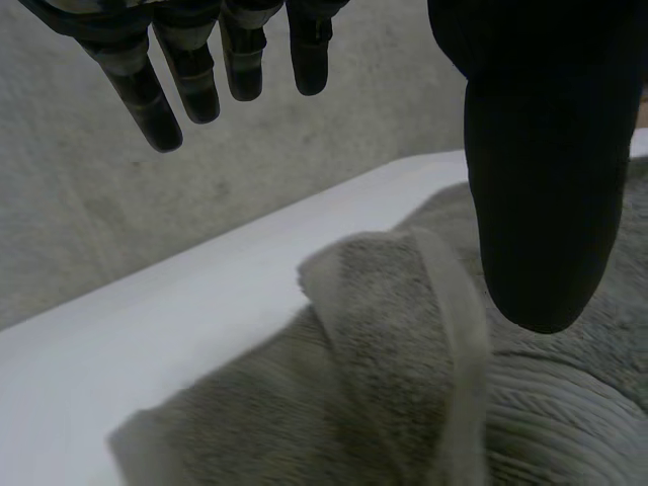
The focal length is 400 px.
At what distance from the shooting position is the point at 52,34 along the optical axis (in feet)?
1.71

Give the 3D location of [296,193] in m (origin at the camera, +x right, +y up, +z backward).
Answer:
(-0.055, 0.101, -0.766)

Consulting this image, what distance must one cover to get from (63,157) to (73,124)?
0.05 metres

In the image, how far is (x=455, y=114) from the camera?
3.377 ft

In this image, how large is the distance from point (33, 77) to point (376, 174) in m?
0.58

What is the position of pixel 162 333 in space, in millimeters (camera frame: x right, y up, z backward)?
(-144, -77, -351)

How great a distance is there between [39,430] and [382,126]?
79.8 centimetres

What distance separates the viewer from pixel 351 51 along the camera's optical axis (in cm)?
81.6

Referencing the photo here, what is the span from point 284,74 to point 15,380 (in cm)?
61.0

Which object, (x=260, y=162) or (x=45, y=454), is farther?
(x=260, y=162)

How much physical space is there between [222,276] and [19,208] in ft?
1.00

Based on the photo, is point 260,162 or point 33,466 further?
point 260,162

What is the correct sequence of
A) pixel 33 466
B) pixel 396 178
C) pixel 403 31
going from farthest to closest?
pixel 403 31
pixel 396 178
pixel 33 466

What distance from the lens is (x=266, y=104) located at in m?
0.71

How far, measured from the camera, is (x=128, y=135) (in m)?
0.58

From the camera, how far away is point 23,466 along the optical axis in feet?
0.76

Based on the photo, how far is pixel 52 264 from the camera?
541 millimetres

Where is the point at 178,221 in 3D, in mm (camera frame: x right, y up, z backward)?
(-235, 40, -638)

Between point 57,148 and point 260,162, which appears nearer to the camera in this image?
point 57,148

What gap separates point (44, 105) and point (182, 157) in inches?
7.42

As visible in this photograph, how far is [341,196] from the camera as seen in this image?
708 millimetres

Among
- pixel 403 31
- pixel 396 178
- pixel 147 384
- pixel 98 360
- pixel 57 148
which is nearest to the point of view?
pixel 147 384

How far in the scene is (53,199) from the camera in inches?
21.12
